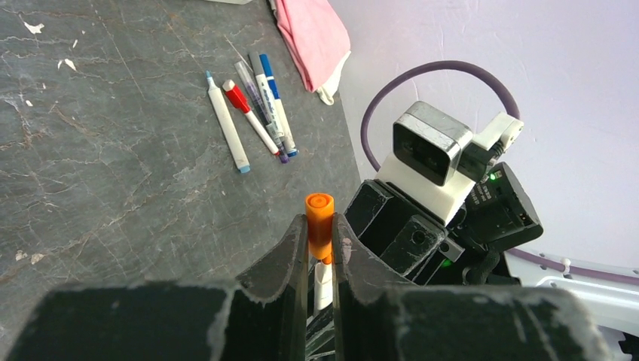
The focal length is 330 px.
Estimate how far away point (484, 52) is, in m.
0.67
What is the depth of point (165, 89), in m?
0.29
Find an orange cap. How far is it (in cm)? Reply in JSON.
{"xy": [320, 204], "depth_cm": 13.4}
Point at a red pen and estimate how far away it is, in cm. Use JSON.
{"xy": [231, 90], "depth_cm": 35.8}
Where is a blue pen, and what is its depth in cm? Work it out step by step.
Position in the image: (289, 144)
Edge pixels: (261, 54), (293, 156)
Size in the image = √((293 − 261)² + (156 − 54)²) = 107 px
Real size ≈ 14.3 cm
Depth = focal length × real size / size in the image = 330 × 14.3 / 107 = 44.1 cm
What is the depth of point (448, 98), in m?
0.70
